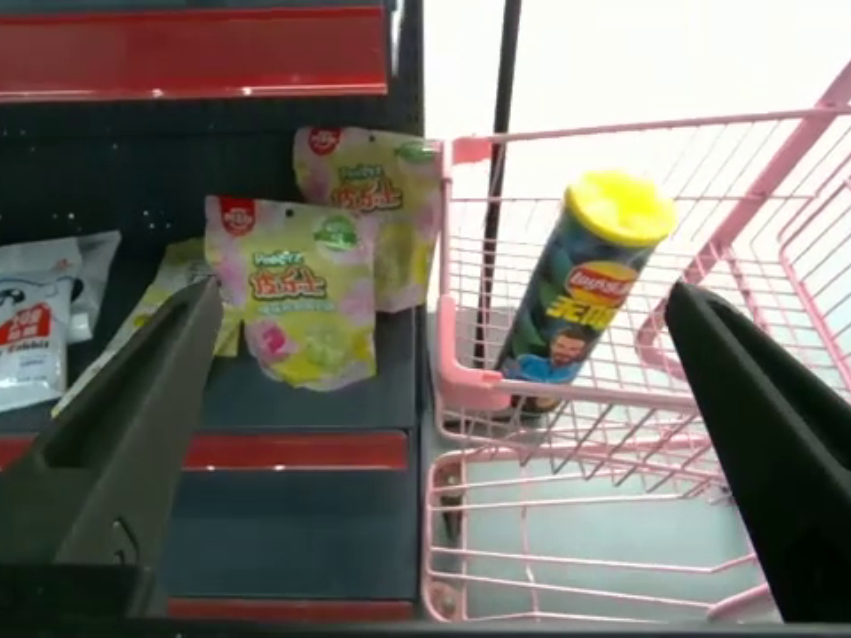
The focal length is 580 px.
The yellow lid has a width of seven centimetres.
